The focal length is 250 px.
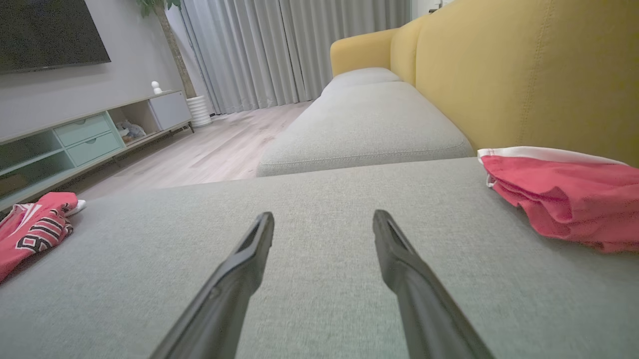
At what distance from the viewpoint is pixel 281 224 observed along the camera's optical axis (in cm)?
29.6

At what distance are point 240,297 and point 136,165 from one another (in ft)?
8.56

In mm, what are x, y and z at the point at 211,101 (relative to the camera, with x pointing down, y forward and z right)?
(-1513, 3789, -1680)

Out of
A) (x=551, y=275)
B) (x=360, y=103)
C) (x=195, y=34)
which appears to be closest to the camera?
(x=551, y=275)

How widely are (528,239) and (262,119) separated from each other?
3024 millimetres

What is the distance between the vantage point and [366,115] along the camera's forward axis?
0.75m

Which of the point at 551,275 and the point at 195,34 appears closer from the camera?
the point at 551,275

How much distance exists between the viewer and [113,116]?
2281 millimetres

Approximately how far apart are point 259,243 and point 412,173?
1.084 feet

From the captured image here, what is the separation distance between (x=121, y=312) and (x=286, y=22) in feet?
12.44

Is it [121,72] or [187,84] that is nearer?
[121,72]

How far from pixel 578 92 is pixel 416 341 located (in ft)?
2.00

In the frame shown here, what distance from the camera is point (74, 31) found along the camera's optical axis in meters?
1.90

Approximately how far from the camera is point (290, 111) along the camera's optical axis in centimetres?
310.1

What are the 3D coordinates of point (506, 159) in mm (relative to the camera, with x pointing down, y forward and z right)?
(-48, 290, 224)

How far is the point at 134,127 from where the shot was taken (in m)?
2.36

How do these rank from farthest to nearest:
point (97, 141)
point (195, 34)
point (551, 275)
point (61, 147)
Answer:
point (195, 34)
point (97, 141)
point (61, 147)
point (551, 275)

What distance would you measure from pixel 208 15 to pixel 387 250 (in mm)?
4265

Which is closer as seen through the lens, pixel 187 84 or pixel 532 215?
pixel 532 215

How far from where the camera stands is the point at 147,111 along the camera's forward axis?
2380 millimetres

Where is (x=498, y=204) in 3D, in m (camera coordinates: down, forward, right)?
(0.005, 0.272, 0.201)

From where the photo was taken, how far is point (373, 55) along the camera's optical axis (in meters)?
2.45

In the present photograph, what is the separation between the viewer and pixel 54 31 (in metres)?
1.76
